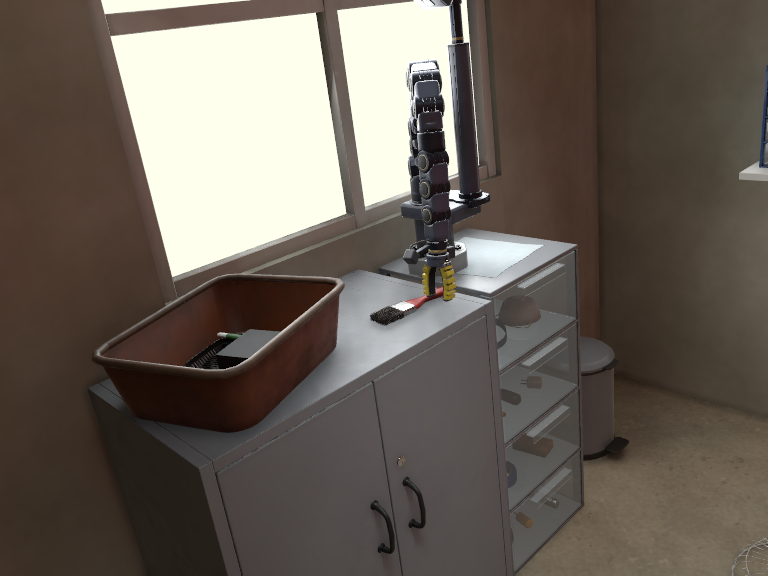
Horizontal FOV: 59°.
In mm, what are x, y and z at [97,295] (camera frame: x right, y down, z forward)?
(-573, 15, 1364)

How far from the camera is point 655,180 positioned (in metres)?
2.478

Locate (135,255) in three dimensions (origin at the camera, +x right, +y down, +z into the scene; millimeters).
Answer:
(-511, -67, 1404)

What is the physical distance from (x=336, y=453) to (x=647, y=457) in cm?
150.4

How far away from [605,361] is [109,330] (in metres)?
1.583

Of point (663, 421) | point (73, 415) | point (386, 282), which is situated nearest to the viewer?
point (73, 415)

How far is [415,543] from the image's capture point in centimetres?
149.2

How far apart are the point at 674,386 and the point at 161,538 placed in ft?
6.872

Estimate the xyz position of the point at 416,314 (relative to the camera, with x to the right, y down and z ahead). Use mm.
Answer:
(72, 59, 1512)

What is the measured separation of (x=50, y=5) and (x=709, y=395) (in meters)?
2.488

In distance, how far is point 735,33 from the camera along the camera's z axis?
6.986 feet

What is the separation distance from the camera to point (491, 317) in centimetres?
153.9

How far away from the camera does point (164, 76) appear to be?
4.728 feet

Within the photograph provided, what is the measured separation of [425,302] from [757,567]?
122.0 centimetres

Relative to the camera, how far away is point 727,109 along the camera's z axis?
7.289ft

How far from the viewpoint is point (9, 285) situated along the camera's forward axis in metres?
1.248

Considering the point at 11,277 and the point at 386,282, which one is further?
the point at 386,282

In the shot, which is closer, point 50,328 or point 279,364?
point 279,364

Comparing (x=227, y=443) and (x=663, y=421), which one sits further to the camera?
(x=663, y=421)

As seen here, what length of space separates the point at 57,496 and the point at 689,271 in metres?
2.160

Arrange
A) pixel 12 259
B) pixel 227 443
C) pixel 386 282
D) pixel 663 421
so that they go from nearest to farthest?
pixel 227 443, pixel 12 259, pixel 386 282, pixel 663 421

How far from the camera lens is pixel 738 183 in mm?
2276

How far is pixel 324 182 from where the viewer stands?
5.871 ft
